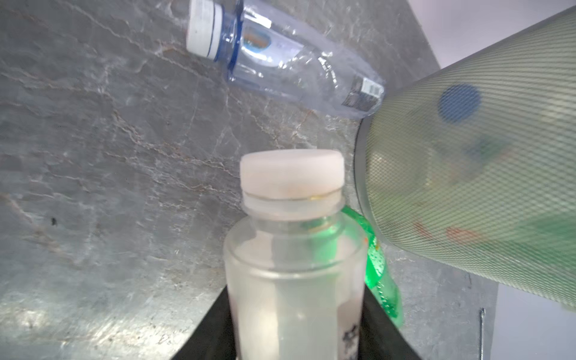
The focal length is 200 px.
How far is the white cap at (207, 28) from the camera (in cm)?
11.9
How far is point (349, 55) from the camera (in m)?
0.182
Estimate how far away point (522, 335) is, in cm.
51.4
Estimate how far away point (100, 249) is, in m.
0.128
